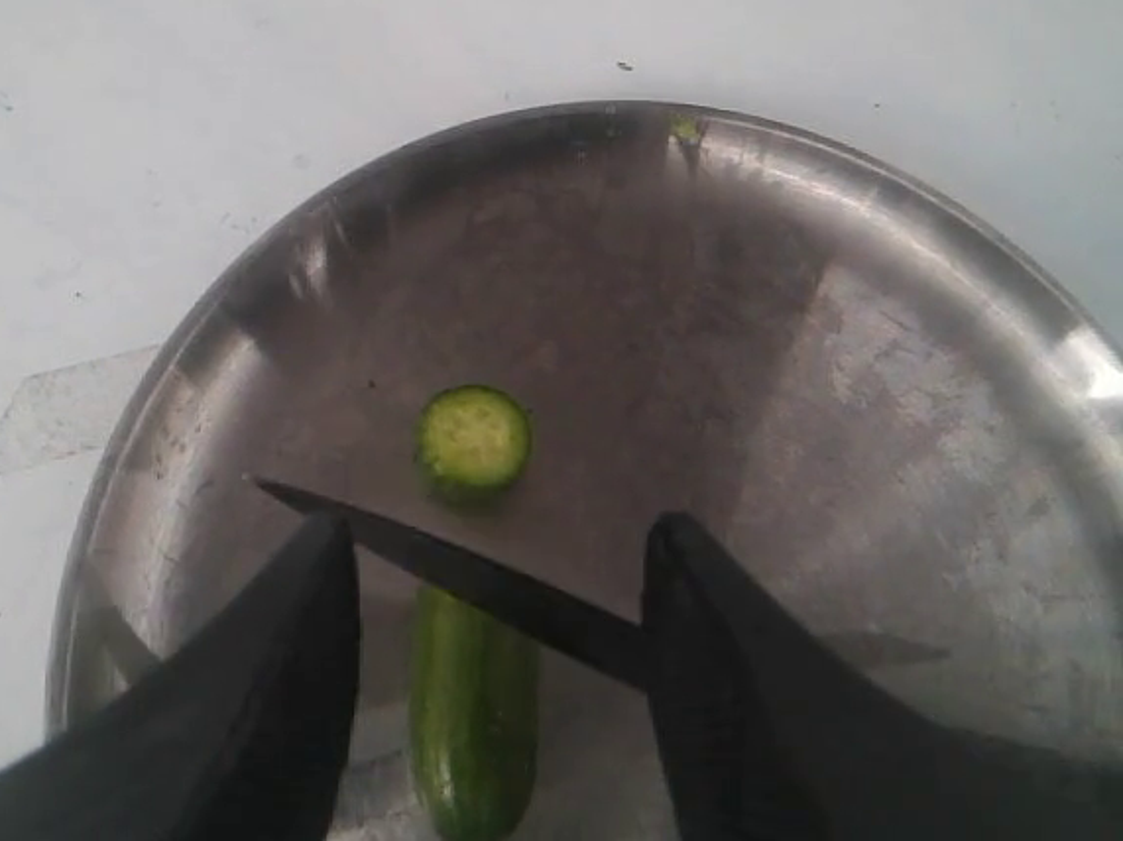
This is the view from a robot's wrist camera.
If the robot picked up the cut slice, it would carry it to the plate near [848, 390] by moving it to the right in the frame.
Relative to the vegetable near [476, 745], the plate near [848, 390] is, in the camera's directions, 3.6 inches to the right, 2.2 inches up and 2.9 inches forward.
In image terms, the vertical direction the cut slice must move to reach the vegetable is down.
